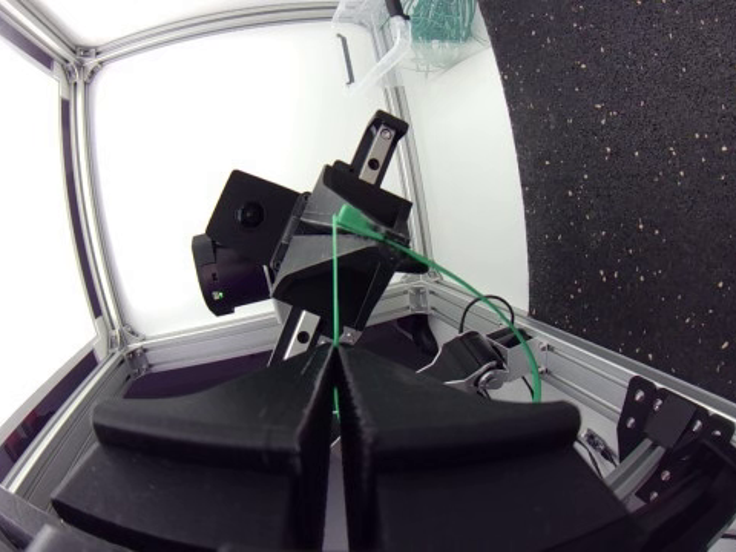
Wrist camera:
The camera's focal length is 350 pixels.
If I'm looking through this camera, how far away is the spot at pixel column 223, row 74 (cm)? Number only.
64
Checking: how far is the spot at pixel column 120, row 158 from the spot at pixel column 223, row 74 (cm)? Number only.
31
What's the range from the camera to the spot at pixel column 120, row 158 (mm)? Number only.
605
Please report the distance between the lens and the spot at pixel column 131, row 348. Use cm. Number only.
63
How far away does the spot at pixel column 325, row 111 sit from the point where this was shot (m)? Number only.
0.74
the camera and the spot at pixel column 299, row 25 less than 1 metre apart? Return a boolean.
True
